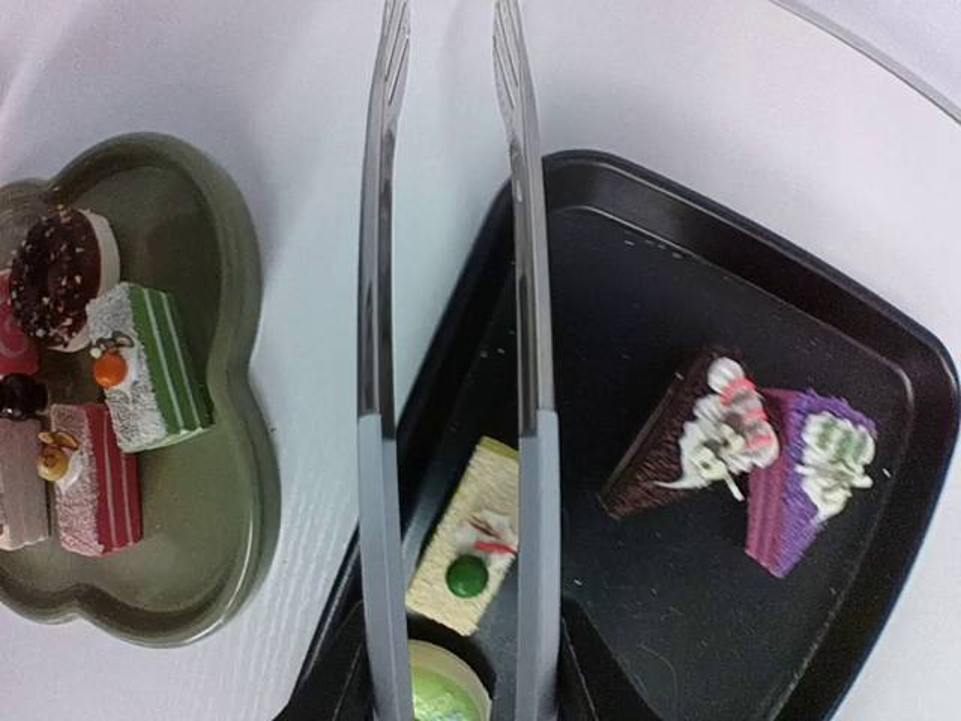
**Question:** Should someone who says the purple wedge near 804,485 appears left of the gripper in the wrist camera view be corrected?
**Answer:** yes

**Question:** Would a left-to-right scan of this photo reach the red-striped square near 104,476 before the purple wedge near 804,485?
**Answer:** yes

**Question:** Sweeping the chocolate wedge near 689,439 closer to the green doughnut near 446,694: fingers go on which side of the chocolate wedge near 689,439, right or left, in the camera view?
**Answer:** right

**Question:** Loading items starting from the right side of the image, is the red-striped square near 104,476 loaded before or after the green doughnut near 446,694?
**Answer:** after

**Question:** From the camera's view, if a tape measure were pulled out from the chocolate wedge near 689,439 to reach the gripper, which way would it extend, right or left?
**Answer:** left

